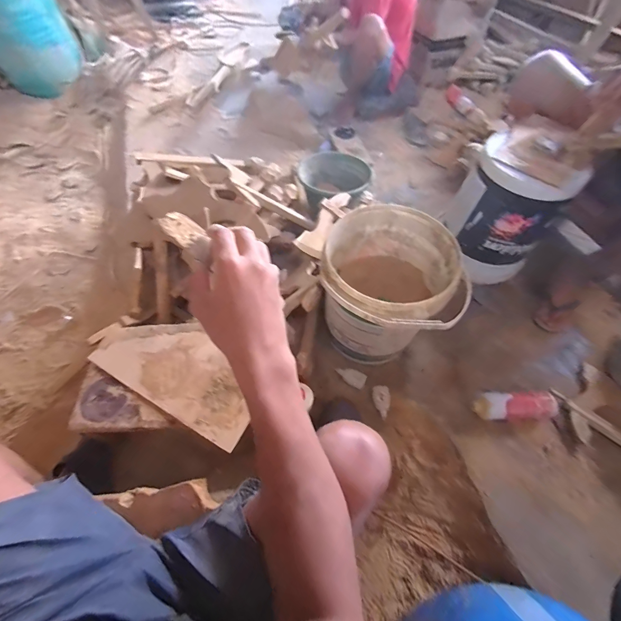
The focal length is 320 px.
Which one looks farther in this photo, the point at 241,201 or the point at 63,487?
the point at 241,201

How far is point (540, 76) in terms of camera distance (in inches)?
63.29

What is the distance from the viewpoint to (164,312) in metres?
0.878

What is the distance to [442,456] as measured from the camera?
0.806 m

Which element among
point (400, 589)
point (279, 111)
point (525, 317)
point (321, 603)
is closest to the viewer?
point (321, 603)

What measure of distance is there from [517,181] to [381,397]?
0.638 meters

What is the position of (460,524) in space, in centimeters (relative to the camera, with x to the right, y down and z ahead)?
(35.2, 50.3, 75.7)

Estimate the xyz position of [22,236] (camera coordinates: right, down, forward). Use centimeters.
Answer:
(-111.6, -28.6, 123.9)

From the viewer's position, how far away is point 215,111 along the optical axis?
1595 millimetres

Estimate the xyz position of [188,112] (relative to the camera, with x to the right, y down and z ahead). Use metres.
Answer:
(-0.619, -1.001, 1.625)

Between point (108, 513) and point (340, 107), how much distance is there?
70.46 inches

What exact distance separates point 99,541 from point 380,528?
57.3 centimetres

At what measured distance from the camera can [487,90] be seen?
173.2cm

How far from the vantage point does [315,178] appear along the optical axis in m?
1.175

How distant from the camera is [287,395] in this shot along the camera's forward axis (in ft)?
0.958

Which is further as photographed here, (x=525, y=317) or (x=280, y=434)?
(x=525, y=317)

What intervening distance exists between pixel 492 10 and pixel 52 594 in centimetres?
247.0

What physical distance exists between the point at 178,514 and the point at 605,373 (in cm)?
113.6

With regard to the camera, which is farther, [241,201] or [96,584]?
[241,201]

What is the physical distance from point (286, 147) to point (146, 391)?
48.49 inches

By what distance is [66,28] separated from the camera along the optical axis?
1.628 meters

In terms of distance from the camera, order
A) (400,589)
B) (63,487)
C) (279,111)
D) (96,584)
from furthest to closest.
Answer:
(279,111) → (400,589) → (63,487) → (96,584)

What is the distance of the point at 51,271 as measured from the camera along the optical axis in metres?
1.138
